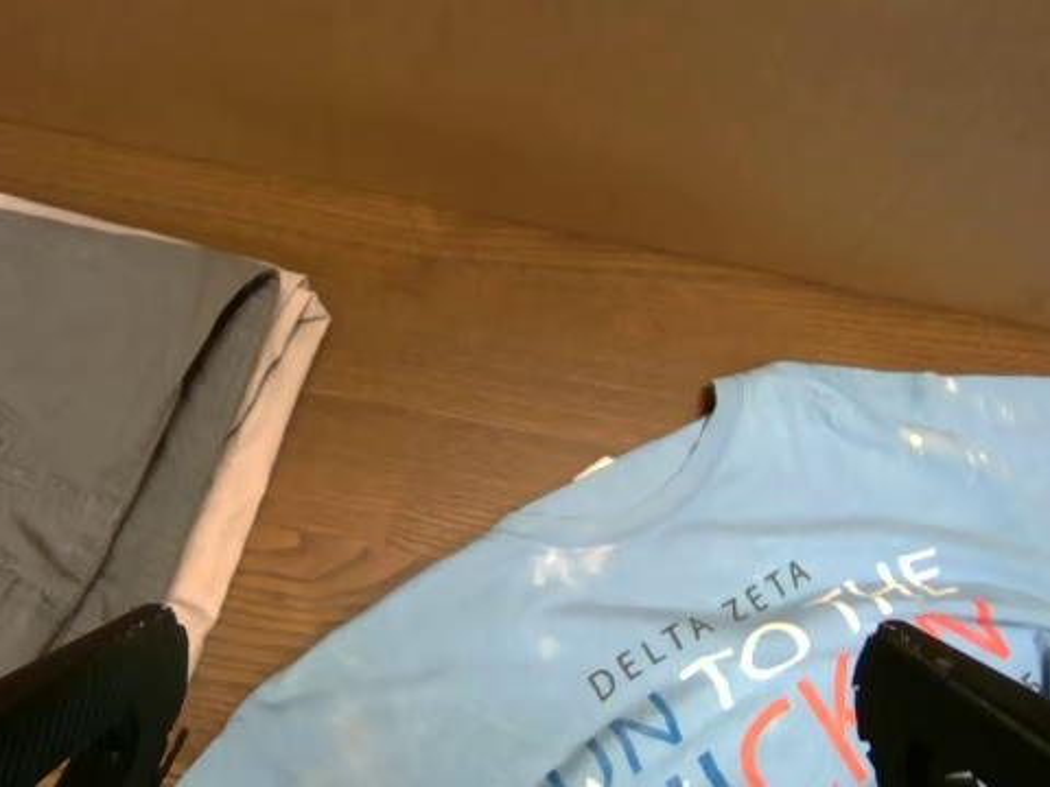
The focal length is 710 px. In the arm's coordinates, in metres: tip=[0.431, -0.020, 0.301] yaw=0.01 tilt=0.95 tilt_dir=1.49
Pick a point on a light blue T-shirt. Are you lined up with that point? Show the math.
Light blue T-shirt: at (620, 652)
Going straight down, the gripper lands at: (448, 738)
Gap right in the picture ≈ 0.091 m
Gap up in the picture ≈ 0.044 m
Picture right, in the arm's axes = (cos(yaw), sin(yaw)) = (cos(0.01), sin(0.01)) = (1.000, 0.010)
Picture up, in the arm's axes = (-sin(yaw), cos(yaw)) = (-0.010, 1.000)
Move = gap right × picture right + gap up × picture up = 0.091 × (1.000, 0.010) + 0.044 × (-0.010, 1.000) = (0.091, 0.045) m
Target = tip + move = (0.431, -0.020) + (0.091, 0.045) = (0.522, 0.025) m
Distance to move = √(0.091² + 0.045²) = 0.102 m
Lined up (within 0.02 m)? 0.102 ≥ 0.02, so no
